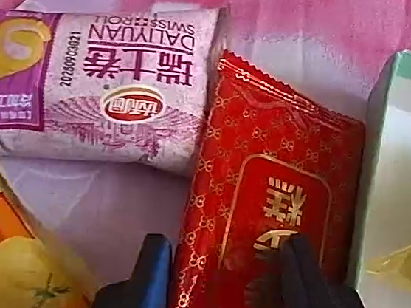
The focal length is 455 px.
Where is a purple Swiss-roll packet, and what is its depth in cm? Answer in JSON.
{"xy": [94, 88], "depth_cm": 13.4}
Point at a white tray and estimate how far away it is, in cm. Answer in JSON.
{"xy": [405, 80], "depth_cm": 15.6}
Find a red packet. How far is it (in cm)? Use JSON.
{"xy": [265, 258], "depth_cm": 12.4}
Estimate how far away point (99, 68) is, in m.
0.137
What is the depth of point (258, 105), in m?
0.148
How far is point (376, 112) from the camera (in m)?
0.149
